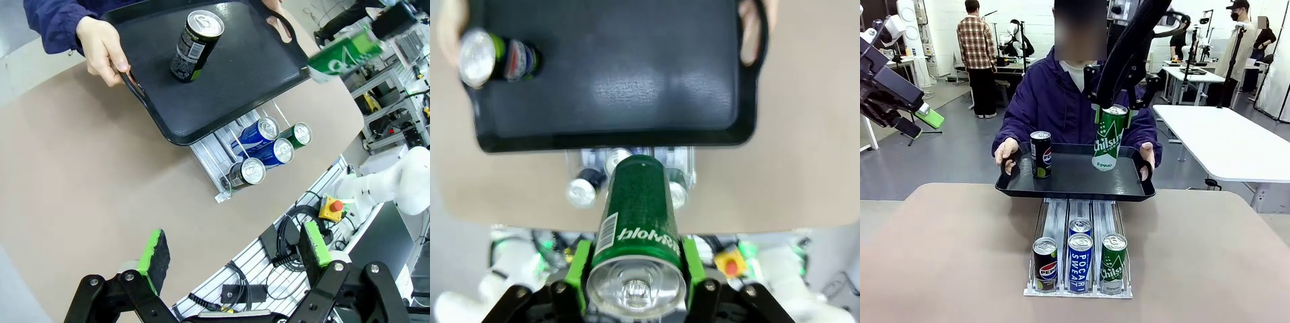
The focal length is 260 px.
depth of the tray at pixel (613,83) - 32.8 centimetres
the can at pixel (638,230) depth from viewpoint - 12.0 centimetres
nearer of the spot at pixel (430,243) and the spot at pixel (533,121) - the spot at pixel (533,121)
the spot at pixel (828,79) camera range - 43.7 centimetres
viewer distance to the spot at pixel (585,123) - 34.7 centimetres
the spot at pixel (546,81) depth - 33.3 centimetres
